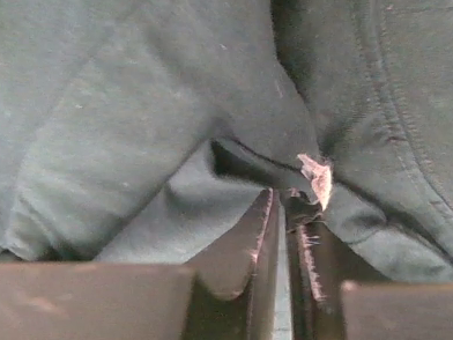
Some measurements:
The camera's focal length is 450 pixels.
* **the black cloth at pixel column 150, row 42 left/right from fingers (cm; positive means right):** -4.0
